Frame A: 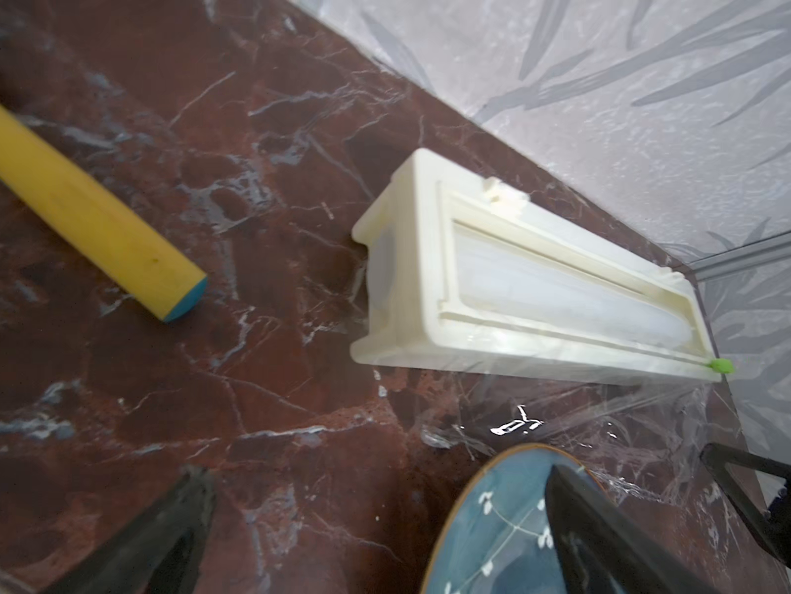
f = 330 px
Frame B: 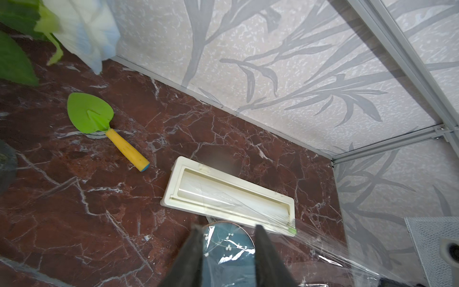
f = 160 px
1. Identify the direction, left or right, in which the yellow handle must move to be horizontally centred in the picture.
Right.
